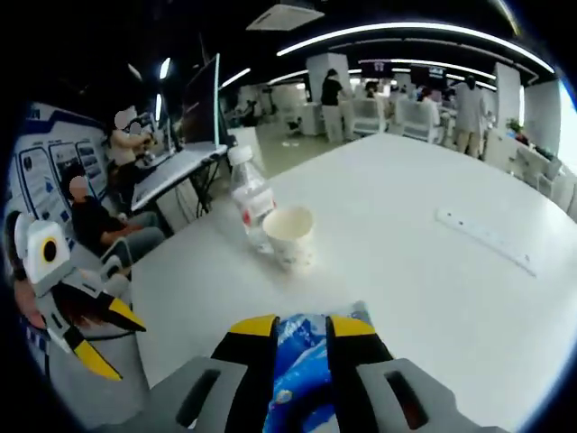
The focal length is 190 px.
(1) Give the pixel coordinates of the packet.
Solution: (x=302, y=361)
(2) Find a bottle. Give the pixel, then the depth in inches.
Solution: (x=251, y=200), 9.9 inches
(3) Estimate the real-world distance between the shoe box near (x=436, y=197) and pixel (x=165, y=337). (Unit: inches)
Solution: I don't see any shoe box in this image.
